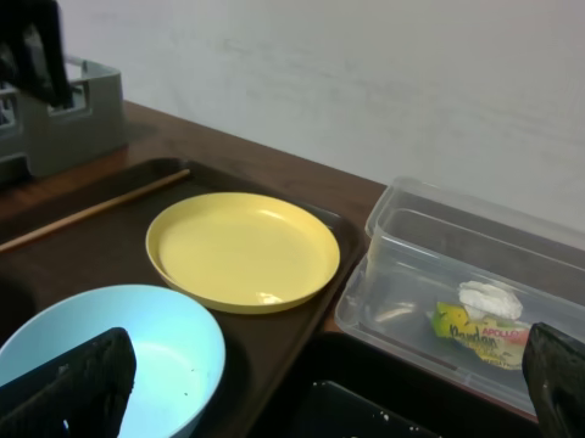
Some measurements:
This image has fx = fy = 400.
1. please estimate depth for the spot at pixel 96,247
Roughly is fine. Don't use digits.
thirty-eight centimetres
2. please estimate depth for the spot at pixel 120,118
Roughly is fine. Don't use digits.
fifty-seven centimetres
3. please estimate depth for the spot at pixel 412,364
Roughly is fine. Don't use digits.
thirty-one centimetres
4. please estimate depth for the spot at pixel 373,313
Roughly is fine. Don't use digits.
thirty-five centimetres
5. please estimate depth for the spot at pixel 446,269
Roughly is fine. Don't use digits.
twenty-nine centimetres
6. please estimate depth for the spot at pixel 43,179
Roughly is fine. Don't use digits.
forty-seven centimetres
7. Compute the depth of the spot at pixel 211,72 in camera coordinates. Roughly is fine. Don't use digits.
sixty-six centimetres
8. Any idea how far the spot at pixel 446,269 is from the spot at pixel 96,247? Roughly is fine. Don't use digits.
thirty-one centimetres
